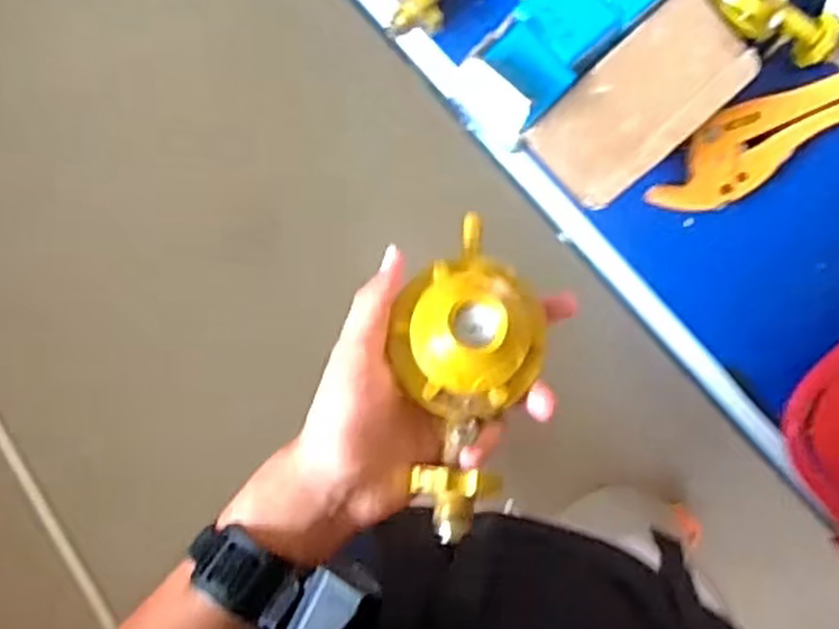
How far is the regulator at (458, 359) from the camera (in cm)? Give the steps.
Opposite edges: (475, 215), (443, 543)
Real size ≈ 17.2 cm
Size in the image = √((475 − 443)² + (543 − 215)²) = 330 px
Focal length ≈ 820 px
Distance = focal length × real size ÷ size in the image = 820 × 17.2 ÷ 330 = 42.7 cm
